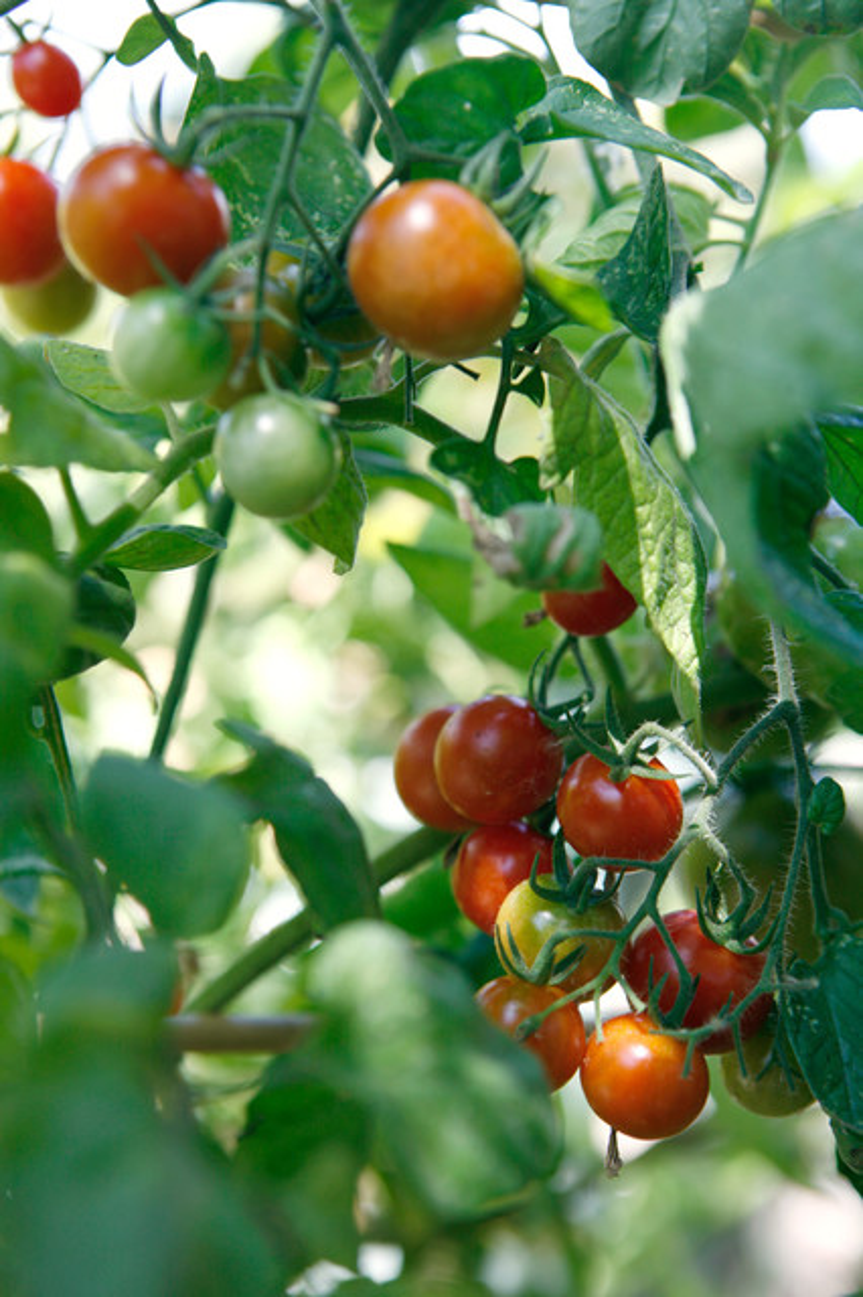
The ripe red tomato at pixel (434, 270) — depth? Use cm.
Roughly 32.2 cm from the viewpoint.

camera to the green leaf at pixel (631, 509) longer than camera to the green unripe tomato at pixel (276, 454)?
yes

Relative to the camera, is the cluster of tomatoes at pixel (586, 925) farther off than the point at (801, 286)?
yes

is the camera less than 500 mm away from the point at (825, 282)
yes

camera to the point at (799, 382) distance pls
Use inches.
Close to 11.7 in.

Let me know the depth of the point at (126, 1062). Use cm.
Looks like 29.7 cm.

